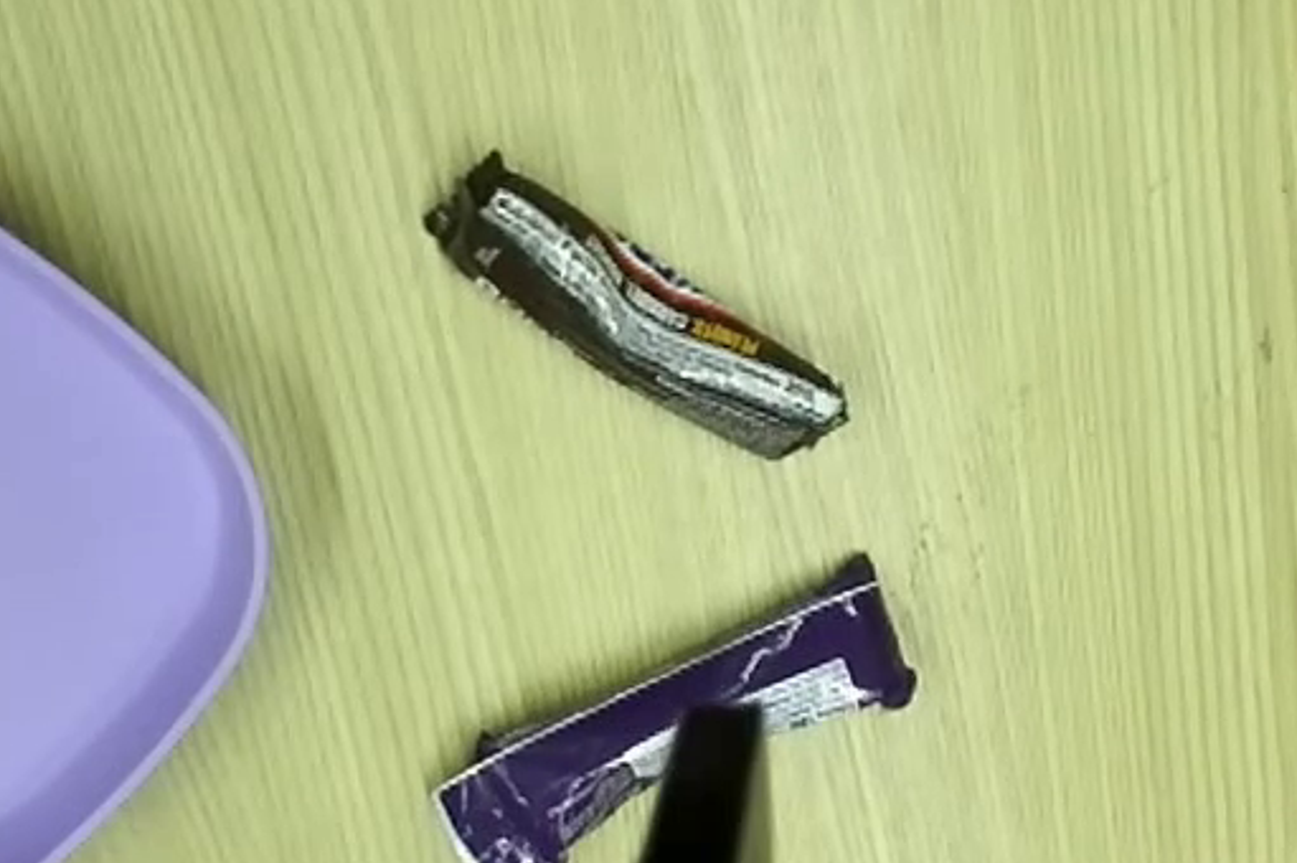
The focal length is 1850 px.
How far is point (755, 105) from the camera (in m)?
0.53
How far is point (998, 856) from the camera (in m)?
0.61
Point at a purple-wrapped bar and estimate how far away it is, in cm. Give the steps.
Location: (549, 777)
Edges: (456, 841), (889, 625)
Span in pixels = √((889 - 456)² + (841 - 625)²) = 484 px
Physical span ≈ 14.2 cm
Distance = focal length · physical span / span in pixels = 1850 · 14.2 / 484 = 54.3 cm
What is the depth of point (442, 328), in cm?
52.5
